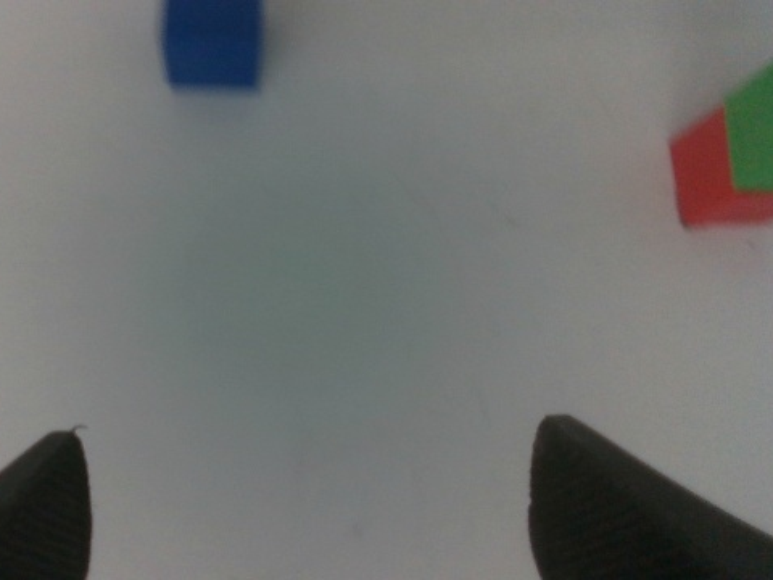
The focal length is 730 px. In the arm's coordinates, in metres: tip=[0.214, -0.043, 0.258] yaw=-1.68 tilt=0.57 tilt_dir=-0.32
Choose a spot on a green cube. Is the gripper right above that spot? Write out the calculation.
Green cube: at (762, 105)
Going straight down, the gripper lands at: (235, 447)
Gap right in the picture ~ 0.232 m
Gap up in the picture ~ 0.141 m
Picture right, in the arm's axes = (cos(yaw), sin(yaw)) = (cos(-1.68), sin(-1.68)) = (-0.109, -0.994)
Picture up, in the arm's axes = (-sin(yaw), cos(yaw)) = (0.994, -0.109)
Move = gap right * picture right + gap up * picture up = 0.232 * (-0.109, -0.994) + 0.141 * (0.994, -0.109) = (0.115, -0.246) m
New position = tip + move = (0.214, -0.043) + (0.115, -0.246) = (0.329, -0.289) m
Length of the move = sqrt(0.115**2 + (-0.246)**2) = 0.272 m
Lined up (within 0.02 m)? 0.272 >= 0.02, so no
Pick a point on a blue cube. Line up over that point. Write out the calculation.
Blue cube: at (211, 26)
Going straight down, the gripper lands at: (235, 447)
Gap right in the picture ~ -0.010 m
Gap up in the picture ~ 0.198 m
Picture right, in the arm's axes = (cos(yaw), sin(yaw)) = (cos(-1.68), sin(-1.68)) = (-0.109, -0.994)
Picture up, in the arm's axes = (-sin(yaw), cos(yaw)) = (0.994, -0.109)
Move = gap right * picture right + gap up * picture up = -0.010 * (-0.109, -0.994) + 0.198 * (0.994, -0.109) = (0.198, -0.012) m
New position = tip + move = (0.214, -0.043) + (0.198, -0.012) = (0.412, -0.055) m
Length of the move = sqrt(0.198**2 + (-0.012)**2) = 0.198 m
Lined up before the move (within 0.02 m)? 0.198 >= 0.02, so no
